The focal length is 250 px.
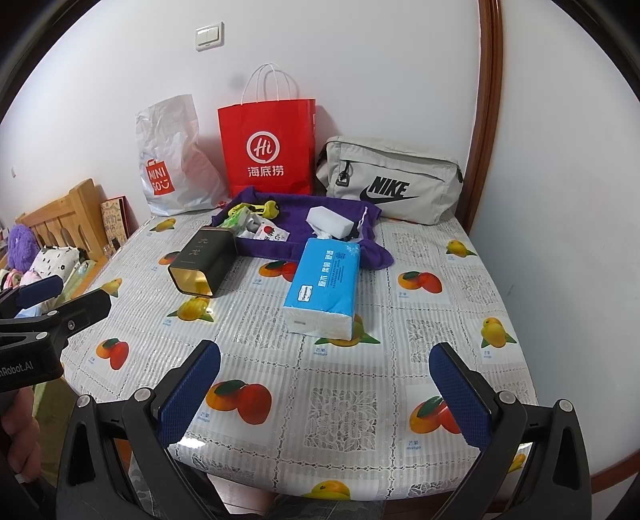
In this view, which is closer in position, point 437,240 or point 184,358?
point 184,358

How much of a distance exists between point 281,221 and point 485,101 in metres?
0.685

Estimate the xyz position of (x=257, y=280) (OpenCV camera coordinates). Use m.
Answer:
(-0.119, 0.014, 0.417)

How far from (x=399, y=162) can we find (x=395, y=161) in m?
0.010

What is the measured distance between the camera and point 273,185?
0.609m

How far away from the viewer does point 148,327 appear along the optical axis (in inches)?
12.68

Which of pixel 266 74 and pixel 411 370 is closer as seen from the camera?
pixel 411 370

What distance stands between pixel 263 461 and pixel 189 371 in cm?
20.6

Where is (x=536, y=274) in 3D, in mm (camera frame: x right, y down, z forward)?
(489, 5, 414)

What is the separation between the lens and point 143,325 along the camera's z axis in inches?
12.73

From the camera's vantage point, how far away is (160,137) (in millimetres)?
432

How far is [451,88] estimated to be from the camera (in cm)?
49.6

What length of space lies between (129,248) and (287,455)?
0.601 m

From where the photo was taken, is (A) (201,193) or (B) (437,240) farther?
(A) (201,193)

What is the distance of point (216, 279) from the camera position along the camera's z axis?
1.258ft

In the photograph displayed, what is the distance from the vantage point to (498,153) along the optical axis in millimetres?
519

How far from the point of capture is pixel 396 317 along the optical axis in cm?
36.2
